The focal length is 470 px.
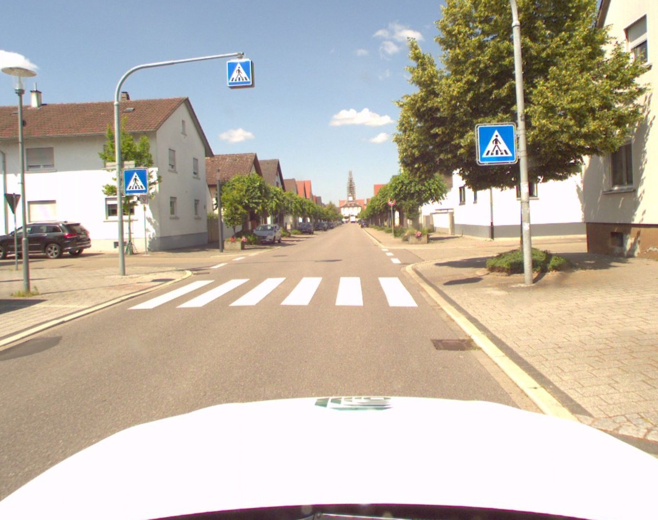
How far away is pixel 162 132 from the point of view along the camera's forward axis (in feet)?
87.4

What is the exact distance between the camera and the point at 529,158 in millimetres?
9994

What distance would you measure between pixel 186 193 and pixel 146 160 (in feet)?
18.9

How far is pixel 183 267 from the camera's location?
17335 mm

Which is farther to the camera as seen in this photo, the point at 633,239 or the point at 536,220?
the point at 536,220

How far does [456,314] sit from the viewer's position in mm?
7546

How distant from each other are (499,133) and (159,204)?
21370mm

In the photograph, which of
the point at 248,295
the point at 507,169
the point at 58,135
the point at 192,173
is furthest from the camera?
the point at 192,173

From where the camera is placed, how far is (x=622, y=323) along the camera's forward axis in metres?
6.06

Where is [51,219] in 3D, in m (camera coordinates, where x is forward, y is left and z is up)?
(26.74, 15.52, 2.33)

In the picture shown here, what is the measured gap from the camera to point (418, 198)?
93.8 ft

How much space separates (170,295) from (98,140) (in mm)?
19290

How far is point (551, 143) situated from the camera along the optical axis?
10.2m

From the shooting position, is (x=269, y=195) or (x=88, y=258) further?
(x=269, y=195)

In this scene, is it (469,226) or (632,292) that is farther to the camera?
(469,226)

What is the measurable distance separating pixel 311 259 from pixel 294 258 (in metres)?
1.24

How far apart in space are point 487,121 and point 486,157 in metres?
1.89

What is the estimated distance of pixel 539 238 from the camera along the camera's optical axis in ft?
82.3

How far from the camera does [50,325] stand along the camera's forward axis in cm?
804

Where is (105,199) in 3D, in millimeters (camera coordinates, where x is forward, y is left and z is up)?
(26459, 12467, 3435)

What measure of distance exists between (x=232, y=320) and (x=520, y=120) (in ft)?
27.7

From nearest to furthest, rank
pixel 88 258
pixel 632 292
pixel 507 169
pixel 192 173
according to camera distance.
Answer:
pixel 632 292 < pixel 507 169 < pixel 88 258 < pixel 192 173

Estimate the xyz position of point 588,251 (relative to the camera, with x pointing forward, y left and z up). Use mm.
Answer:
(14478, -8213, 302)
